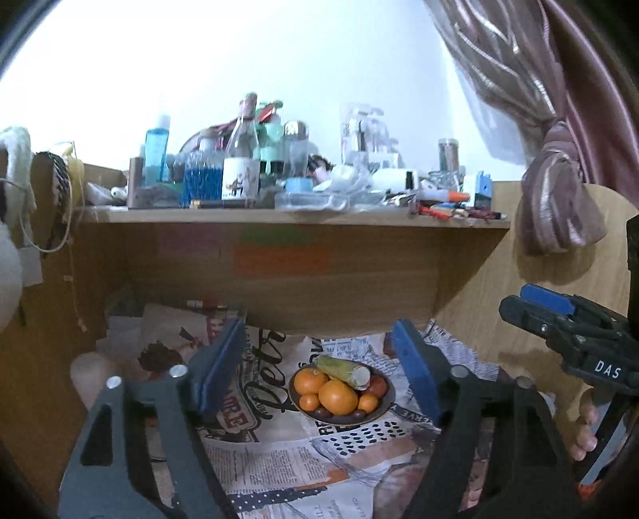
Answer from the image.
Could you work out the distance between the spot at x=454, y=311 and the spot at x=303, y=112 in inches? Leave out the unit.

23.6

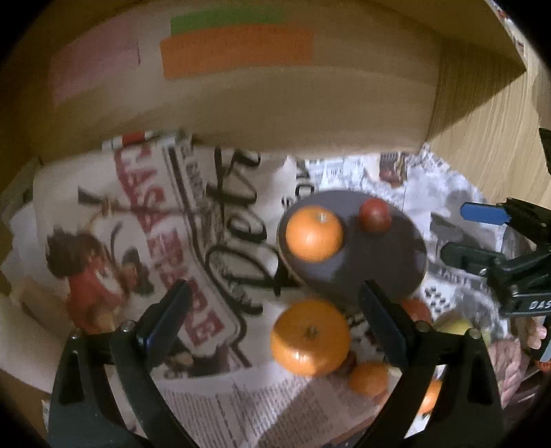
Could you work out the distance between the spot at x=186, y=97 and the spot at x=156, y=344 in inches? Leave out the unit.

10.9

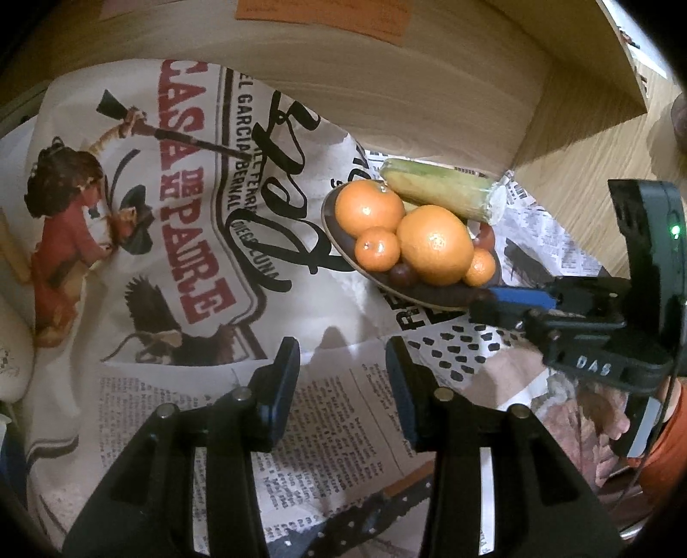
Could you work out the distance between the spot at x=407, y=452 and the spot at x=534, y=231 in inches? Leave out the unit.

18.2

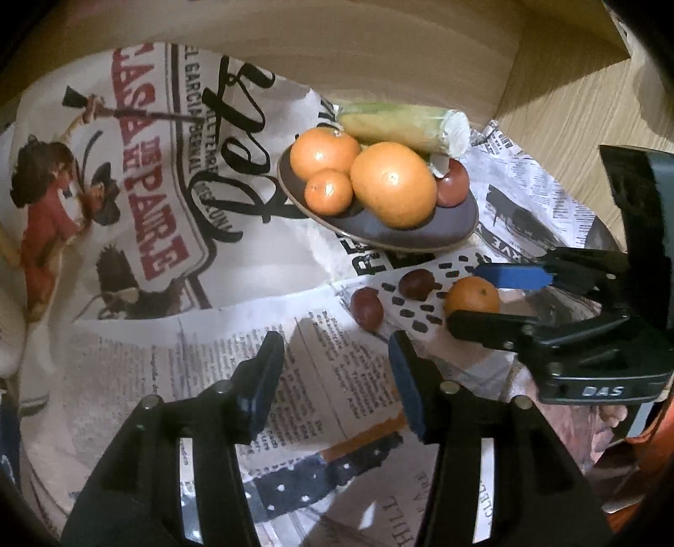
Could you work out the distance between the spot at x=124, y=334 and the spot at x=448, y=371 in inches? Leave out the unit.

7.8

